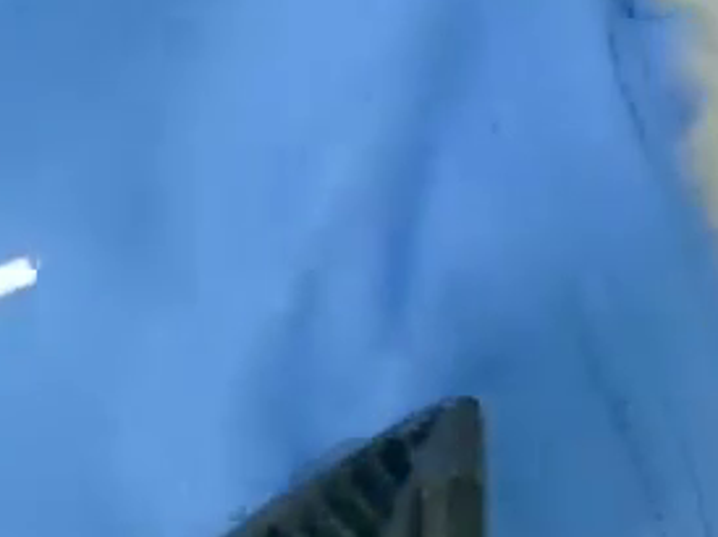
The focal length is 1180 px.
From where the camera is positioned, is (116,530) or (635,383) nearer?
(116,530)

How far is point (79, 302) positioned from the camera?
15.8 centimetres

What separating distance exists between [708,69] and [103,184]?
9.5cm

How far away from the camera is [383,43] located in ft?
0.552

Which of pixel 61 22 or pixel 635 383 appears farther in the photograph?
pixel 635 383

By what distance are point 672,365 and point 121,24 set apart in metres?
0.095

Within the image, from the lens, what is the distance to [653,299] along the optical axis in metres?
0.181

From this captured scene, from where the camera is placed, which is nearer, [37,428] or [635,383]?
[37,428]

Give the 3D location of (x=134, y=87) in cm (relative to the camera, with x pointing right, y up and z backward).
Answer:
(-2.9, 2.4, -16.1)

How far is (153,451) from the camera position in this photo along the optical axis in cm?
15.9

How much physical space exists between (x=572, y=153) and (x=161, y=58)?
0.197ft

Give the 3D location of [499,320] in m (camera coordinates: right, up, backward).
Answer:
(0.021, -0.008, -0.176)

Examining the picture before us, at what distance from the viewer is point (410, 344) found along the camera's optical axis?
17.3 centimetres

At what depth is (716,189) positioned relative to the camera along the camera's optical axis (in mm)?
188

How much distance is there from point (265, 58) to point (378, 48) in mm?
16

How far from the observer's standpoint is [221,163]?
166 millimetres

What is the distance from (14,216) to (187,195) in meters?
0.021

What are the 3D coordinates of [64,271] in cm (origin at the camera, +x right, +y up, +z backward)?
(-3.6, 0.0, -15.7)

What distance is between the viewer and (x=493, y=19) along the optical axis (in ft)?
0.566

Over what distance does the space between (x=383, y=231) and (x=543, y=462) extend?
4.4 centimetres

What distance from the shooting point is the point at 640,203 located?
179 mm
